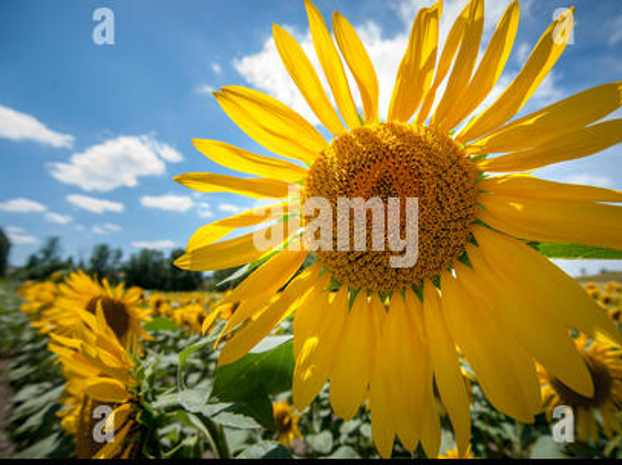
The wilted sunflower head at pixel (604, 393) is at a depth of 23.9 inches.
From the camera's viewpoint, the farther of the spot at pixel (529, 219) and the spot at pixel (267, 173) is the spot at pixel (267, 173).
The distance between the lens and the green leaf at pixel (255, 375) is 10.2 inches.
